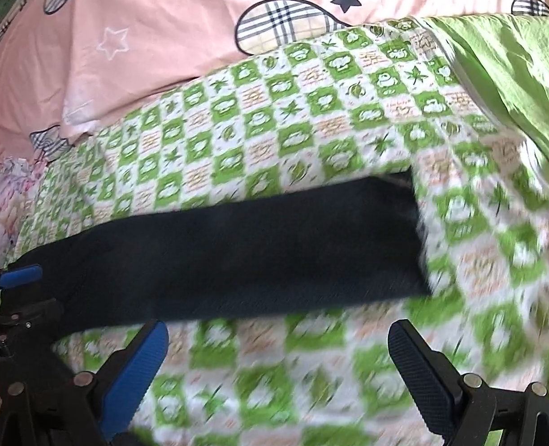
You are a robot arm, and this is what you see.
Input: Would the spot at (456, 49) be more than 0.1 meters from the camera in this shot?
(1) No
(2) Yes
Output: (2) Yes
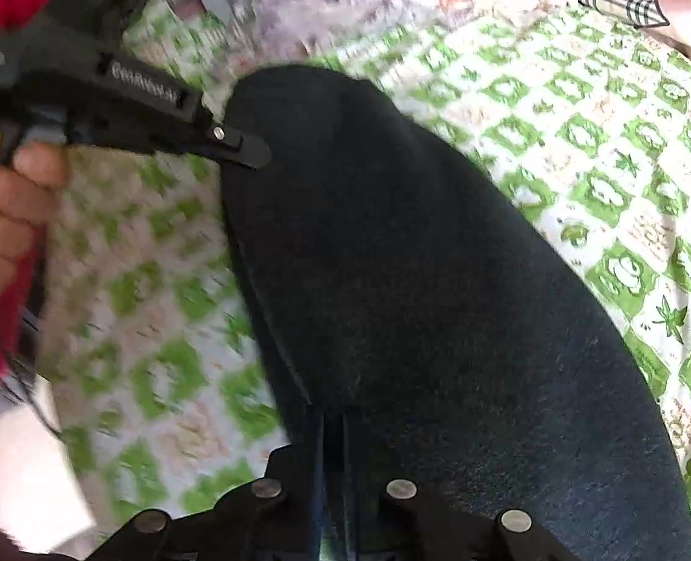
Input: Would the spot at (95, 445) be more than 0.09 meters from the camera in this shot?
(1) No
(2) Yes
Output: (2) Yes
